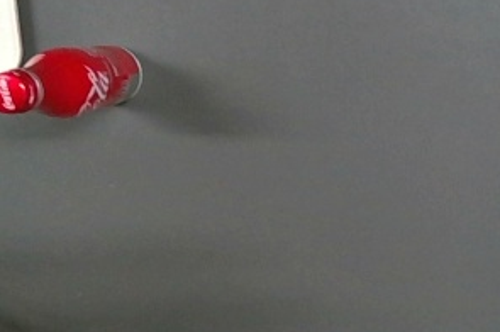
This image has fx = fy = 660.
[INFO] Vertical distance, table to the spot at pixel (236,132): 0 millimeters
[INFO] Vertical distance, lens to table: 582 millimeters
